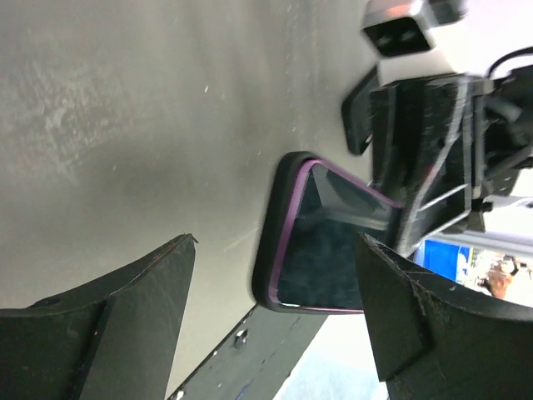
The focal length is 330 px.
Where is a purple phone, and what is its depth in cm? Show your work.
Location: (321, 204)
Opposite edges: (309, 311), (343, 171)
Apparent size = sqrt((343 - 309)^2 + (311 - 171)^2) = 144 px
Physical size: about 7.2 cm
Distance from the camera = focal length * physical size / apparent size = 330 * 7.2 / 144 = 16.5 cm
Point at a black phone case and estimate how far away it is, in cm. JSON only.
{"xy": [287, 170], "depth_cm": 14.4}
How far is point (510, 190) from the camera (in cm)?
32.7
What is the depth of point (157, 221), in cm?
20.3
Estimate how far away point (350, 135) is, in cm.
39.5
